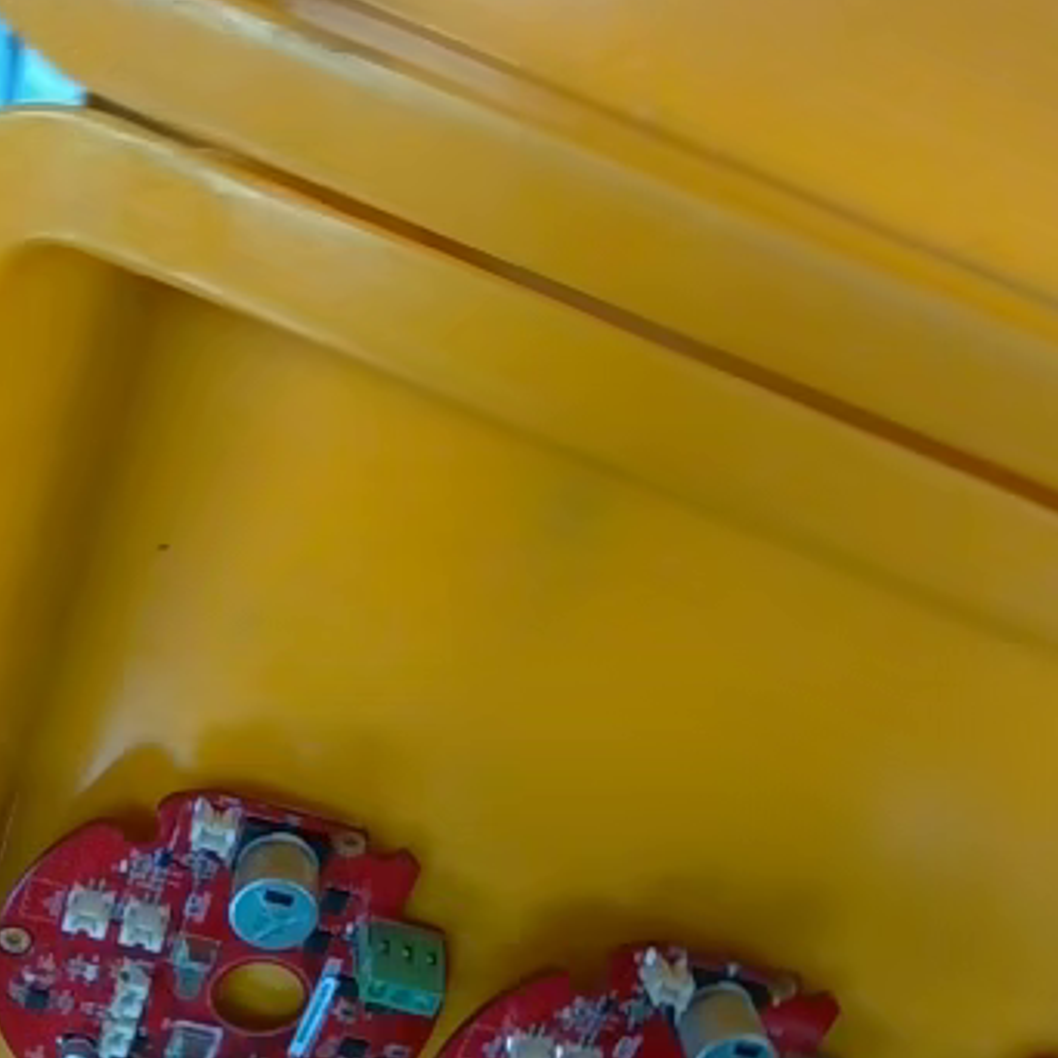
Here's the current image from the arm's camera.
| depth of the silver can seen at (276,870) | 218 millimetres |
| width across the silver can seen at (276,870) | 15 millimetres |
